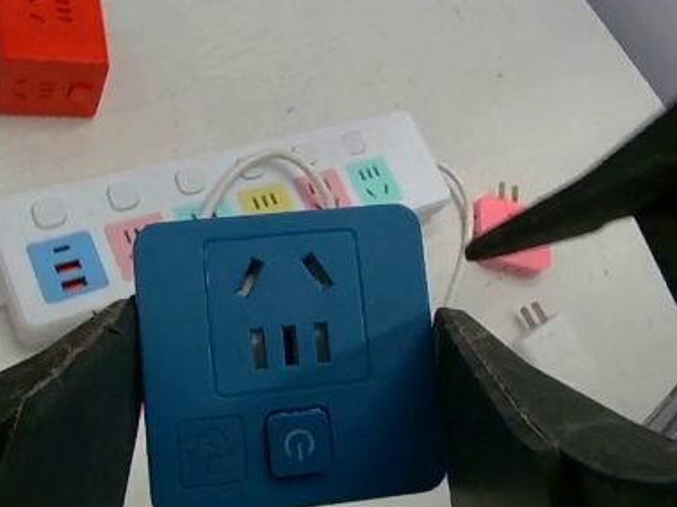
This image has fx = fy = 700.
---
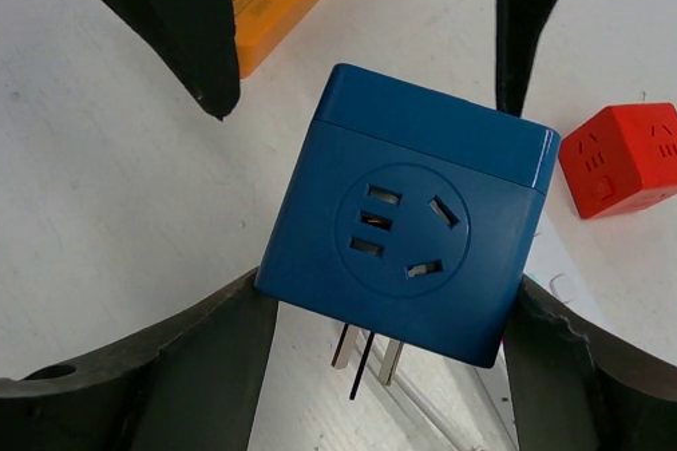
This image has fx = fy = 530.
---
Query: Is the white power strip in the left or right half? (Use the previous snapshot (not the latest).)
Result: left
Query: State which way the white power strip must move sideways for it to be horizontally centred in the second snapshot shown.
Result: left
